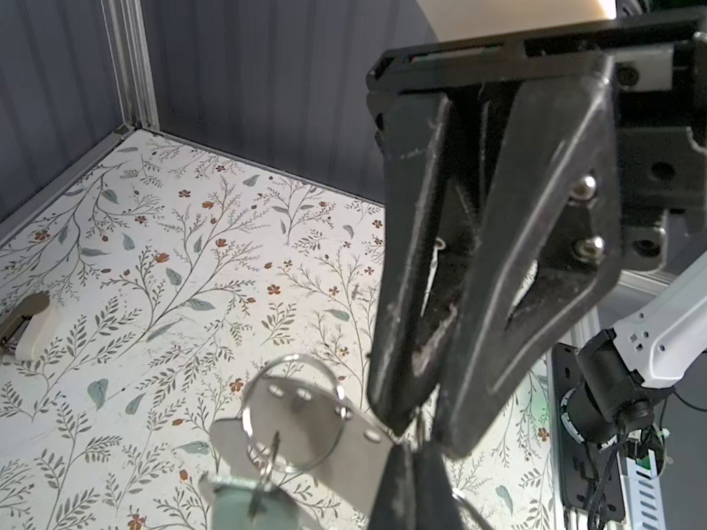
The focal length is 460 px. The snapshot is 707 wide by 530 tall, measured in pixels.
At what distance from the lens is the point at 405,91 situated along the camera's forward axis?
139mm

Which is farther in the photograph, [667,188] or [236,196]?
[236,196]

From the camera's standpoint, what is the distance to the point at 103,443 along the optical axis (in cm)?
50.3

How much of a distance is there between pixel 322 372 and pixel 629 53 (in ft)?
1.617

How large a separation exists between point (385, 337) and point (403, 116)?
2.41 inches

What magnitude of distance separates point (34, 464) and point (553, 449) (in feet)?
1.754

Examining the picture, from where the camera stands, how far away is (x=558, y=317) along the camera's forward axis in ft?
0.409

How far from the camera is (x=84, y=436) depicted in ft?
1.655

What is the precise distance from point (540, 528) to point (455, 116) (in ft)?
1.657

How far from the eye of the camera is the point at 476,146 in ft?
0.434

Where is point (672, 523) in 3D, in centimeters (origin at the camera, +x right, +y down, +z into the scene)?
(36.2, 27.1, 51.1)

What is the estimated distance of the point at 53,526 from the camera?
0.459 metres

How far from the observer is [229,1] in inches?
25.75

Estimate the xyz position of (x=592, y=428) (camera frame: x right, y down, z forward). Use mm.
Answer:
(273, 171, 515)

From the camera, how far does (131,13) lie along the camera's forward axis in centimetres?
70.2

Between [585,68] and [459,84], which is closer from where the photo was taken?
[585,68]

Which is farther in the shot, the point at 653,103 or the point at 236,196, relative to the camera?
the point at 236,196
